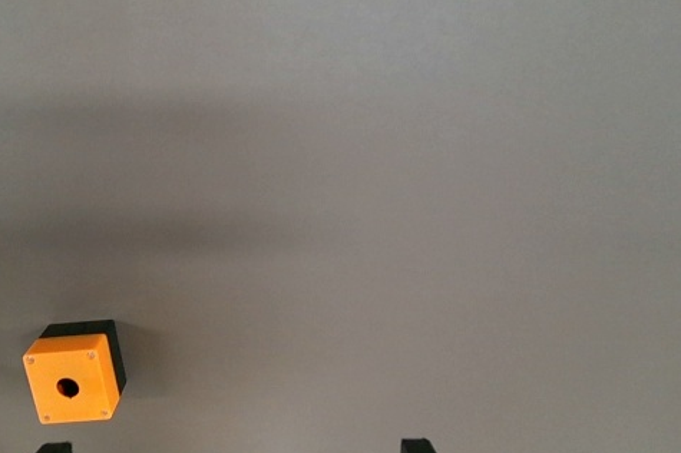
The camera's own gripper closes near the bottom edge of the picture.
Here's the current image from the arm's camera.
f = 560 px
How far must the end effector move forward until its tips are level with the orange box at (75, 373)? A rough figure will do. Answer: 36 cm
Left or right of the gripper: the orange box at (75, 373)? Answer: Left
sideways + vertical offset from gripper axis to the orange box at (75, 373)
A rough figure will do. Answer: Left: 18 cm / down: 10 cm
